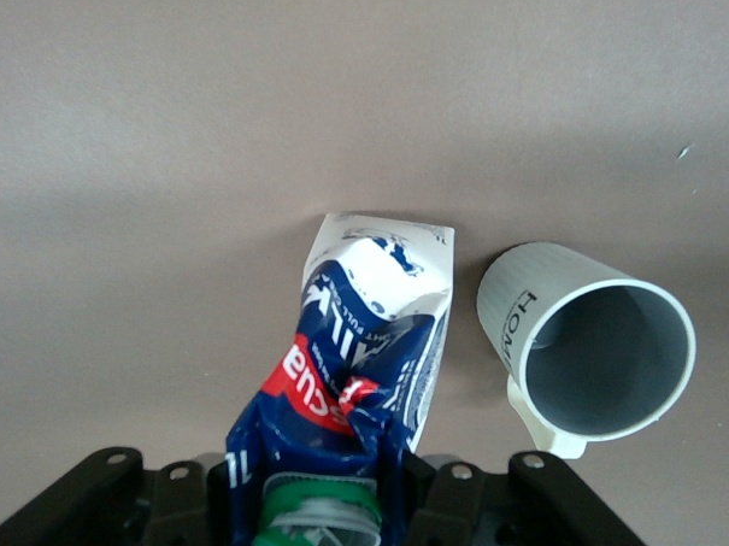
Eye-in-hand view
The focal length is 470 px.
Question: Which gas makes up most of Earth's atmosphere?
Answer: Nitrogen

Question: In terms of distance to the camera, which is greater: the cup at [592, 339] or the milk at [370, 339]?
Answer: The cup.

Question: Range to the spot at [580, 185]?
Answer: 285 millimetres.

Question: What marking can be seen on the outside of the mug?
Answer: Dark lettering reading "HOME"

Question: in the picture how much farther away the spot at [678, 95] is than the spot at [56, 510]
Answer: 181 millimetres.

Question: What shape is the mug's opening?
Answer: The mug's opening is round.

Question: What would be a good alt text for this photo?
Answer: A robot gripper at a crumpled blue and white milk package, with a white mug lying beside it.

